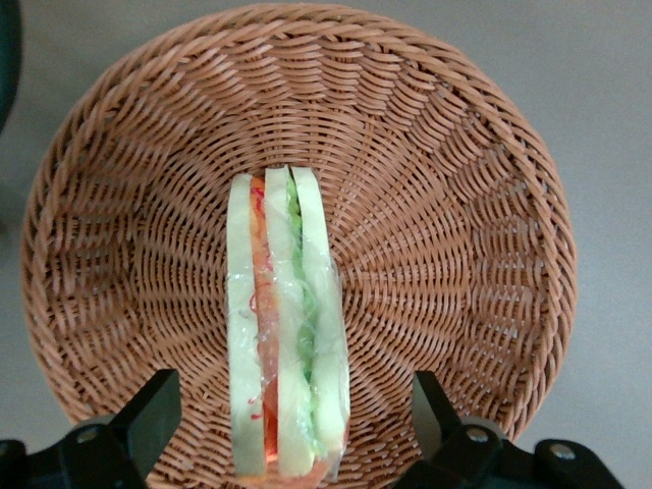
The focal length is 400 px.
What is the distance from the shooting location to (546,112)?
243 mm

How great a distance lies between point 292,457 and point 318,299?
63 mm

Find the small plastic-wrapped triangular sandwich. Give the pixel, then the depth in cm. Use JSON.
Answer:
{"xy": [286, 337], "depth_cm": 16.2}

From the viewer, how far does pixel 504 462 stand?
0.326 feet

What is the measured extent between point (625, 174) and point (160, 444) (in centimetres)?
29.5

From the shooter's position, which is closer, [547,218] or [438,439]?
[438,439]

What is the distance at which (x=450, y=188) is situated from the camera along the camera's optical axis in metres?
0.239

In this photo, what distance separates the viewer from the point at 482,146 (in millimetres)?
205

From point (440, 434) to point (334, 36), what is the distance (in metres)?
0.174

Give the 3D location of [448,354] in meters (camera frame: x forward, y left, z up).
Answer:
(0.257, -0.078, -0.068)

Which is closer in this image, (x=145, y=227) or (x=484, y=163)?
(x=484, y=163)

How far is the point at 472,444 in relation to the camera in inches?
3.96

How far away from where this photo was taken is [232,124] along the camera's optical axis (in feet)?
0.762

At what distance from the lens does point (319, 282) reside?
178 mm

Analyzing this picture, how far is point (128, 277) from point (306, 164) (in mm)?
135

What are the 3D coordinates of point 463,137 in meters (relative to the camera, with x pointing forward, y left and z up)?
(0.208, -0.071, 0.060)

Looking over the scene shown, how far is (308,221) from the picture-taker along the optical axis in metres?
0.196

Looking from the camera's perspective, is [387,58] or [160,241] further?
[160,241]
